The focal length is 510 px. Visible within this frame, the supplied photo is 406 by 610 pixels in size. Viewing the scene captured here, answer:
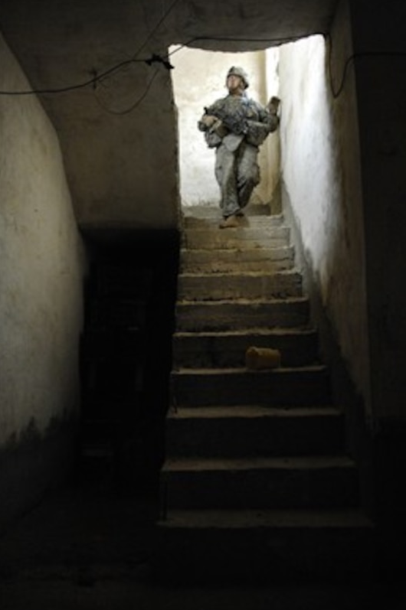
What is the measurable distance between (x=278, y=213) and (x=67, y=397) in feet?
12.5

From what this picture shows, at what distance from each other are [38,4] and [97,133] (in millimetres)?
1455

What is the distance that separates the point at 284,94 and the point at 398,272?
13.6 ft

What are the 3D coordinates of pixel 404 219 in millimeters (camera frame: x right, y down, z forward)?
(1137, -483, 2870)

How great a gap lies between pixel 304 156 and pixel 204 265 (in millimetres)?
1533

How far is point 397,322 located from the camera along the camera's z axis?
2833 millimetres

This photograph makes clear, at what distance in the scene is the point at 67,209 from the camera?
5004 mm

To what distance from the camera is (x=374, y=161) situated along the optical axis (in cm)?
291

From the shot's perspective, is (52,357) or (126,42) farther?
(52,357)

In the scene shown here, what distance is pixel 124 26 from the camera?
347 cm

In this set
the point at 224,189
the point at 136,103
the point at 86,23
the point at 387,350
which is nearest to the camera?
the point at 387,350

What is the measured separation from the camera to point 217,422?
358cm

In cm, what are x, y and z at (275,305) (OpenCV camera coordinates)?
(68, 0, 476)

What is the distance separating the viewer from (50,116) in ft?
14.5

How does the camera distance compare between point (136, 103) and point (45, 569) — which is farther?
point (136, 103)

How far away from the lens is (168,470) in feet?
10.6

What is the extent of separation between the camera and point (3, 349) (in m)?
3.33

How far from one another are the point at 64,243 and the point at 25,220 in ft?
3.43

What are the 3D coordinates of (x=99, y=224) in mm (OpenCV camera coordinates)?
(-1100, -859, 5446)

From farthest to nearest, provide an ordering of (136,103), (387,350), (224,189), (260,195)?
1. (260,195)
2. (224,189)
3. (136,103)
4. (387,350)

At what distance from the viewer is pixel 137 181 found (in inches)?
201

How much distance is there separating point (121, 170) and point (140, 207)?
48 centimetres

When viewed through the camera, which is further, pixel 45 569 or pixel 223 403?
pixel 223 403
